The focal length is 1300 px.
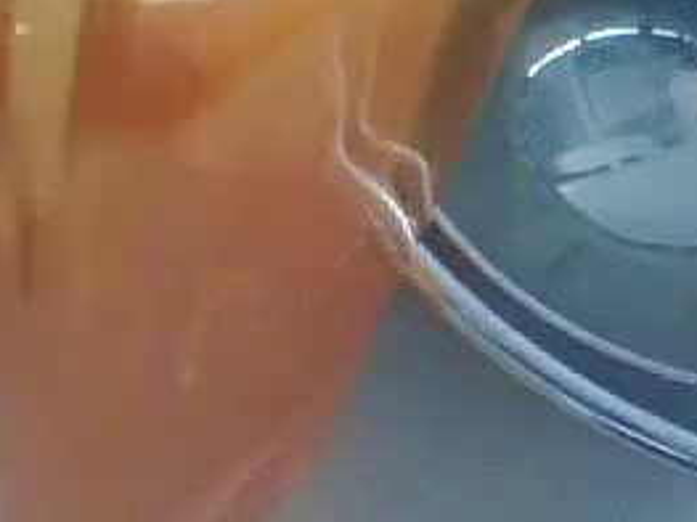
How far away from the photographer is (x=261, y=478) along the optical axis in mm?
228

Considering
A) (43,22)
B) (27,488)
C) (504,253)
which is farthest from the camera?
(504,253)

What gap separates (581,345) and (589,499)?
75 millimetres

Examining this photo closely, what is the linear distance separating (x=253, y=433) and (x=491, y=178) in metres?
0.096

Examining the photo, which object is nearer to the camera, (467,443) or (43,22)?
(43,22)

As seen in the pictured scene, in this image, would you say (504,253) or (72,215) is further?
(504,253)

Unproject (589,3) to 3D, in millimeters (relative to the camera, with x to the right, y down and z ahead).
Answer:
(55, -58, 292)

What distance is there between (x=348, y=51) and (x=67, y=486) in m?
0.080

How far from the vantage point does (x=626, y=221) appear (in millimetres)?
272

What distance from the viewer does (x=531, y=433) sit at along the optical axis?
285mm

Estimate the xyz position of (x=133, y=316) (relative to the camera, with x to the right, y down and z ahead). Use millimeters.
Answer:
(-21, 5, 134)

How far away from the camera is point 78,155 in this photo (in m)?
0.104

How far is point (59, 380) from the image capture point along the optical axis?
0.142 m

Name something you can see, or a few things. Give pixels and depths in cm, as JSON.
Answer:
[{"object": "bottle", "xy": [144, 11], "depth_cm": 9.6}]

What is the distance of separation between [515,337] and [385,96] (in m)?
0.088

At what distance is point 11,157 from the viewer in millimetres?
103

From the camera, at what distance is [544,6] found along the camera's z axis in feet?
0.950

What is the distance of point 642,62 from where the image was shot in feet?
0.948
